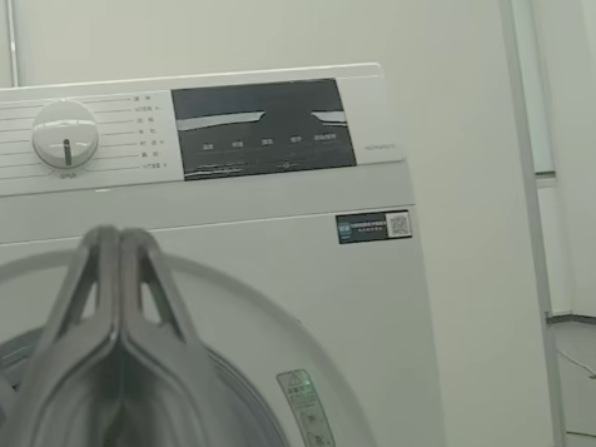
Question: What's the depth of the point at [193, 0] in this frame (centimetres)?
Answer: 97.0 centimetres.

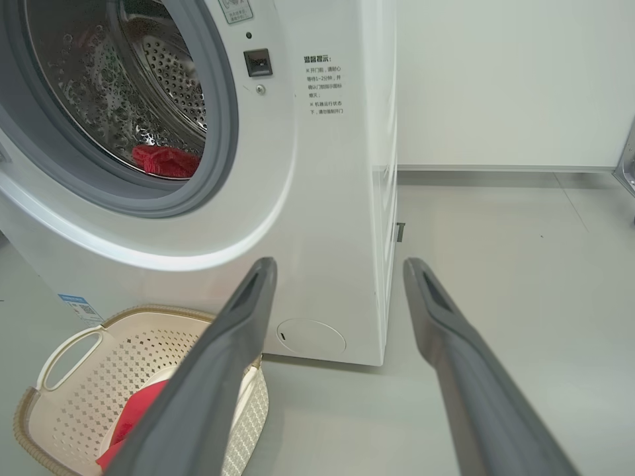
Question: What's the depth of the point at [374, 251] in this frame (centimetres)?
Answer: 34.3 centimetres.

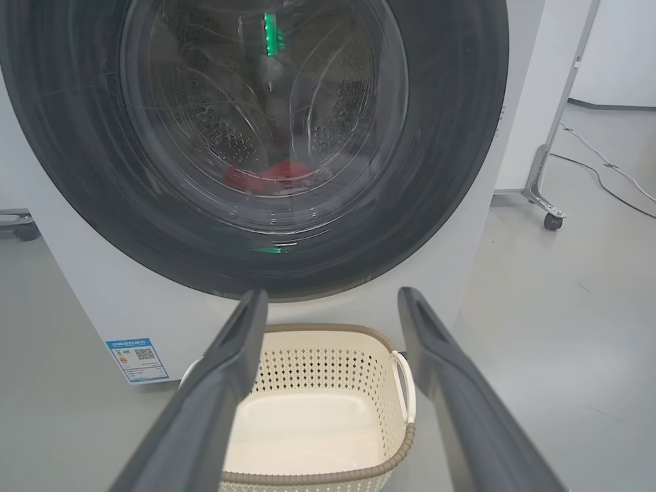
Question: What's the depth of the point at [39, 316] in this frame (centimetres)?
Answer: 67.9 centimetres.

